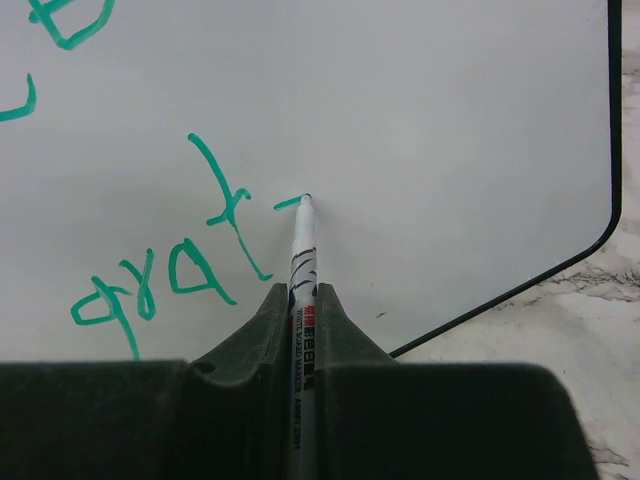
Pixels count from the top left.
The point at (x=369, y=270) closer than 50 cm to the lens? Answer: yes
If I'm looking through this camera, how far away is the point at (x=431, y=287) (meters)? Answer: 0.228 m
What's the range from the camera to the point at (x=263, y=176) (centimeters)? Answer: 17.1 cm
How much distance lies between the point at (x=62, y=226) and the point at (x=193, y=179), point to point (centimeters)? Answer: 5.7 cm
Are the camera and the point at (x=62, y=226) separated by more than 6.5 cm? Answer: yes
